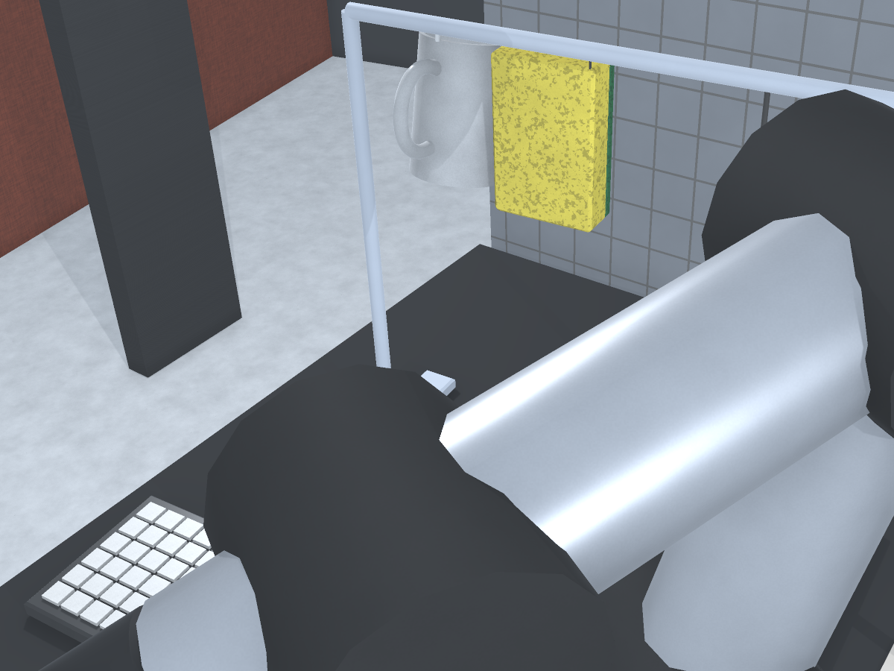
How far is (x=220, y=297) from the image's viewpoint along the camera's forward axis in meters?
2.709

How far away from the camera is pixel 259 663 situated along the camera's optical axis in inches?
13.03

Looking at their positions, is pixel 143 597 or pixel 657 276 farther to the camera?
pixel 657 276

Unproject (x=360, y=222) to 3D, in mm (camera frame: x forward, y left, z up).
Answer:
(3164, 233, 305)

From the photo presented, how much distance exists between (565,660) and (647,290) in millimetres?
880

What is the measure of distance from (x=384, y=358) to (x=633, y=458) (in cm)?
59.6

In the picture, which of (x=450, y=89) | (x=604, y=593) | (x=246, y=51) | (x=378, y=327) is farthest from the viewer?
(x=246, y=51)

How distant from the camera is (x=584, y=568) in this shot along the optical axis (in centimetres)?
35.0

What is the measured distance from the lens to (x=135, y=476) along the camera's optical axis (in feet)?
7.628

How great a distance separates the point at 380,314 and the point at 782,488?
1.709ft

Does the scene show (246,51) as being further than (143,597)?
Yes

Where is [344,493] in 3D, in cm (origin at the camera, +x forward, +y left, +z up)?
(33.3, 2.9, -4.5)

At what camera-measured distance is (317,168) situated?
3456mm

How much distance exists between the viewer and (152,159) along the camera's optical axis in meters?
2.417

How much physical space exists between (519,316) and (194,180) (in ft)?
5.136

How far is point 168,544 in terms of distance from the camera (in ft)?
2.831

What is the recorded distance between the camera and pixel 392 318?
1.135m
